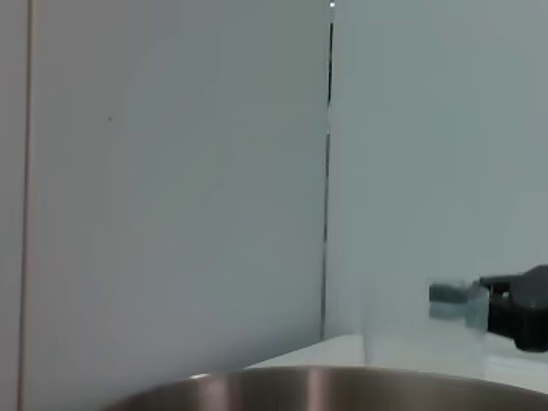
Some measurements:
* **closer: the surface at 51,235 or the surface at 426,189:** the surface at 51,235
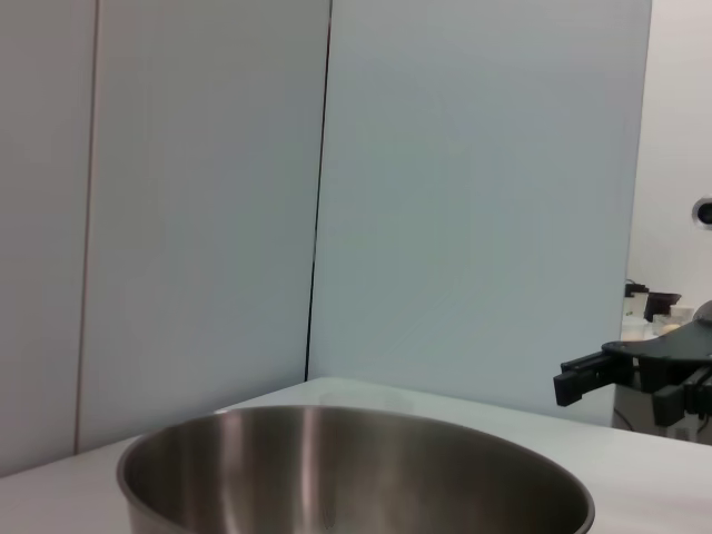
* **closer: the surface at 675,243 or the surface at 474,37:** the surface at 474,37
